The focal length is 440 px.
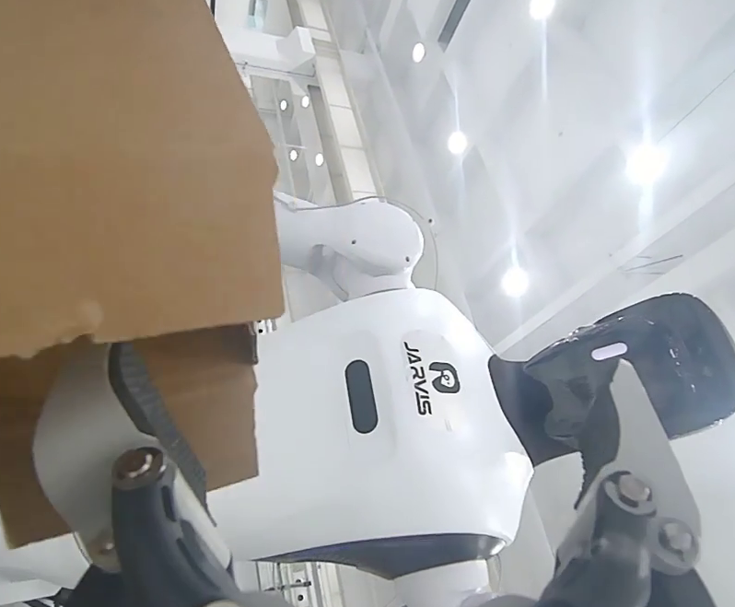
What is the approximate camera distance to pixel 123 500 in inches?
2.87

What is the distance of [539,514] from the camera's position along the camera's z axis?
422.3cm

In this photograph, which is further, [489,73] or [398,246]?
[489,73]

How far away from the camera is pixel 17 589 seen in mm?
381

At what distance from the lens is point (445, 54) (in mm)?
5623

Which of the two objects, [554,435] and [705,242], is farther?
[705,242]

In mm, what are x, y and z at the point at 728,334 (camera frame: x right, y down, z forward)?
(371, 30, 424)

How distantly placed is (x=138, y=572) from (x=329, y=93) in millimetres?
7133

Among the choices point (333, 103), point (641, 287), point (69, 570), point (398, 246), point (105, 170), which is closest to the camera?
point (105, 170)

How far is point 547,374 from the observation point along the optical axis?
508 mm

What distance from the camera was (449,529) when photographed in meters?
0.364

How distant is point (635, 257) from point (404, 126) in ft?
11.407

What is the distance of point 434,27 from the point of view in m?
5.702

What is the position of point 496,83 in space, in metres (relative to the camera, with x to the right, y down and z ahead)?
(1.479, -2.510, 5.129)

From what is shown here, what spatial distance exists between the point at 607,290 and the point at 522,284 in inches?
36.05

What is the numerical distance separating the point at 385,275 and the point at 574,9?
5.292m

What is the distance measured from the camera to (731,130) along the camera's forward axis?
3.605 m

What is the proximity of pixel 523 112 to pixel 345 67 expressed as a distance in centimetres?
301.0

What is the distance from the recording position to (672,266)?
3962mm

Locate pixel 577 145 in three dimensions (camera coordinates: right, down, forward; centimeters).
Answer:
(214.4, -160.7, 448.8)

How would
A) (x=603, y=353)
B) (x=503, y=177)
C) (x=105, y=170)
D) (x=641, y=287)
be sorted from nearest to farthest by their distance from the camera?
(x=105, y=170) < (x=603, y=353) < (x=641, y=287) < (x=503, y=177)

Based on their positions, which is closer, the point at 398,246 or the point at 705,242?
the point at 398,246

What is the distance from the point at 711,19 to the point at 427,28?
3244 millimetres
